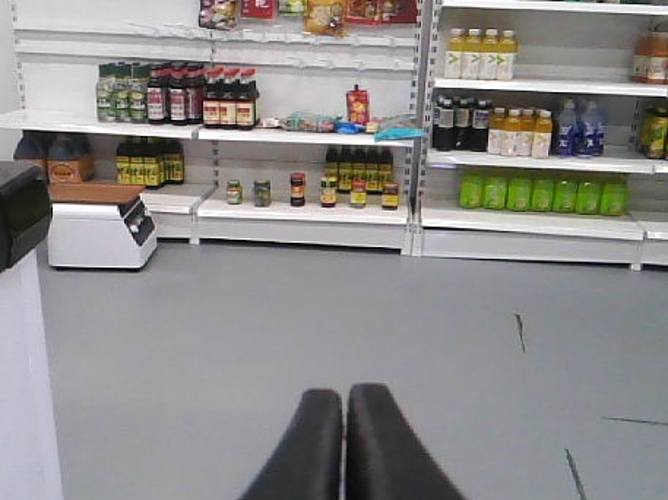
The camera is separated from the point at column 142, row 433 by 174.5 centimeters.
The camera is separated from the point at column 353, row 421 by 12.2 centimeters.
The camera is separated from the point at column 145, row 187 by 327.3 centimeters.
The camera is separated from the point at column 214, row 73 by 306.6 centimeters.
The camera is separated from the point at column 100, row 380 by 197.9 centimeters.
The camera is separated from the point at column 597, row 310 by 252.6 centimeters.
